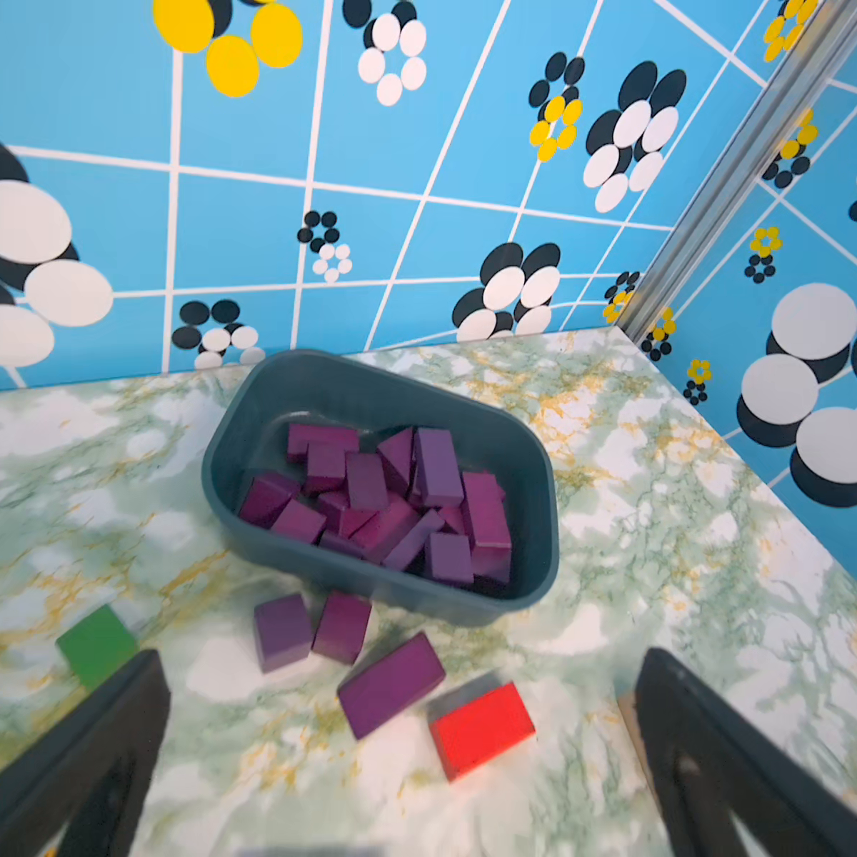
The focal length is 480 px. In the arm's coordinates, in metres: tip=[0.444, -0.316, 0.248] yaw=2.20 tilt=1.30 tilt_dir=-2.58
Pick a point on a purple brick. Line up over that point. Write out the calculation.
Purple brick: pixel (403, 676)
Where the gripper would land: (281, 843)
Gap right in the picture ≈ 0.062 m
Gap up in the picture ≈ 0.075 m
Picture right, in the arm's axes = (cos(yaw), sin(yaw)) = (cos(2.20), sin(2.20)) = (-0.589, 0.808)
Picture up, in the arm's axes = (-sin(yaw), cos(yaw)) = (-0.808, -0.589)
Move = gap right · picture right + gap up · picture up = 0.062 · (-0.589, 0.808) + 0.075 · (-0.808, -0.589) = (-0.097, 0.006) m
Target = tip + move = (0.444, -0.316) + (-0.097, 0.006) = (0.347, -0.310) m
Distance to move = √((-0.097)² + 0.006²) = 0.097 m
Lined up to begin with (within 0.02 m)? 0.097 ≥ 0.02, so no
